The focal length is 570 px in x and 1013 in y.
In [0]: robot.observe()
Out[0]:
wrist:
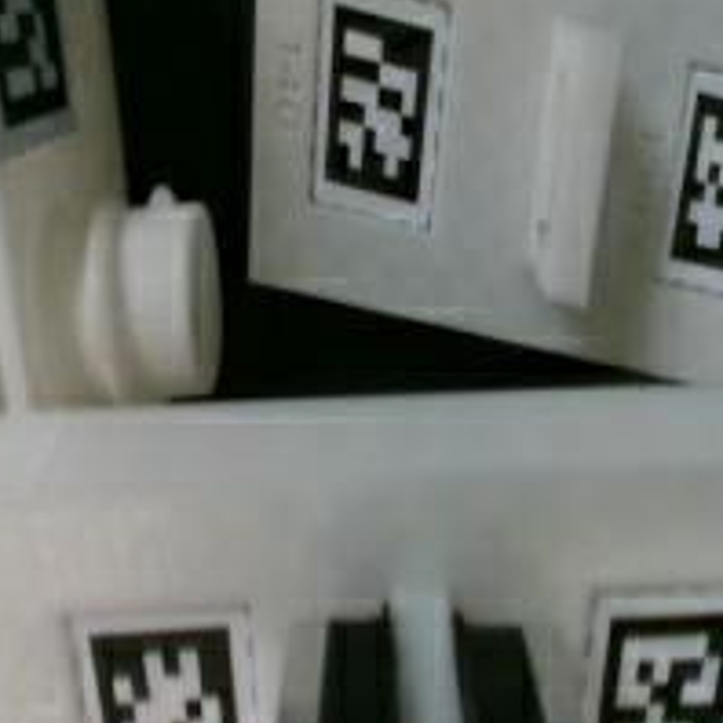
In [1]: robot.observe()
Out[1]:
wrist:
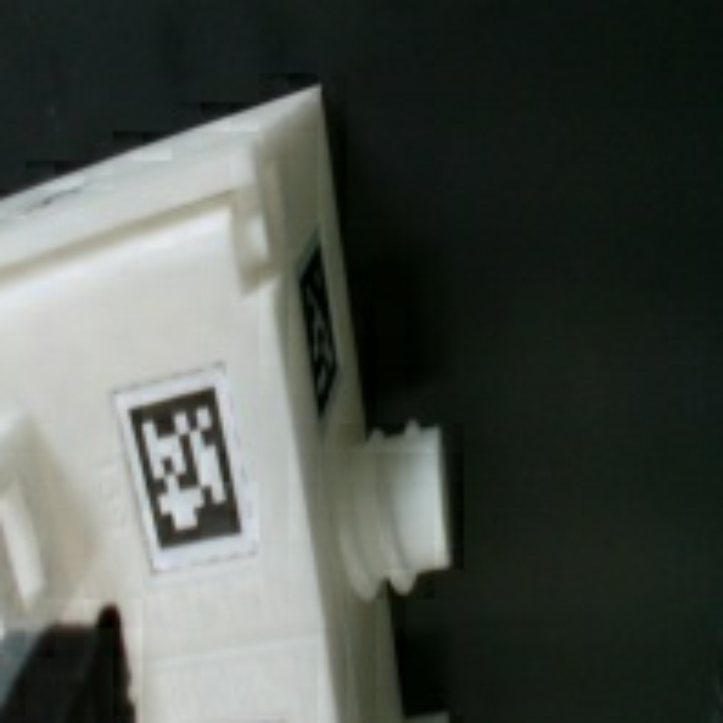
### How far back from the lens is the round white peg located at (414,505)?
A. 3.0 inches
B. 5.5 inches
B.

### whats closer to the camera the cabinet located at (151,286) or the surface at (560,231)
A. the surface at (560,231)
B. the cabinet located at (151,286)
B.

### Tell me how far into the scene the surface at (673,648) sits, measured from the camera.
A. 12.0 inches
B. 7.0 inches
B.

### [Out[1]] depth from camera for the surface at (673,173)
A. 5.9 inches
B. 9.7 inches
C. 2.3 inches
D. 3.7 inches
A.

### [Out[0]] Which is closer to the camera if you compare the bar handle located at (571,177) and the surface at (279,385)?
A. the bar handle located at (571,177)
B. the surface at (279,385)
A.

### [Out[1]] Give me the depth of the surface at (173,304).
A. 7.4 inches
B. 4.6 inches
B.

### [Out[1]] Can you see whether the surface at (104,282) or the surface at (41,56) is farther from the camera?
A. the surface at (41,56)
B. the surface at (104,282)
A.

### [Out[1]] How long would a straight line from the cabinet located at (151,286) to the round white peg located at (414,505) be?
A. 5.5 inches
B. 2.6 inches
B.

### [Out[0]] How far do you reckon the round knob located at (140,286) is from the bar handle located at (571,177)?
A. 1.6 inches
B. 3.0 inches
B.

